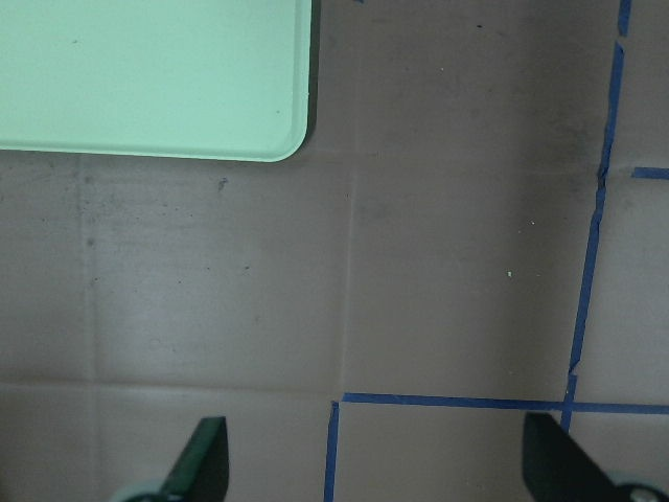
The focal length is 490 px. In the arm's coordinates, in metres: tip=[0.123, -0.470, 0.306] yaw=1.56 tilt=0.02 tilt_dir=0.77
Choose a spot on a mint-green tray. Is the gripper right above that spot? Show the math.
Mint-green tray: pixel (203, 78)
Spot straight below the gripper: (347, 275)
Error right in the picture ~ -0.125 m
Error up in the picture ~ 0.182 m
Picture right, in the arm's axes = (cos(yaw), sin(yaw)) = (cos(1.56), sin(1.56)) = (0.011, 1.000)
Picture up, in the arm's axes = (-sin(yaw), cos(yaw)) = (-1.000, 0.011)
Move = error right * picture right + error up * picture up = -0.125 * (0.011, 1.000) + 0.182 * (-1.000, 0.011) = (-0.183, -0.123) m
Goal = tip + move = (0.123, -0.470) + (-0.183, -0.123) = (-0.060, -0.593) m
Distance to move = sqrt((-0.183)**2 + (-0.123)**2) = 0.220 m
Lined up (within 0.02 m)? 0.220 >= 0.02, so no
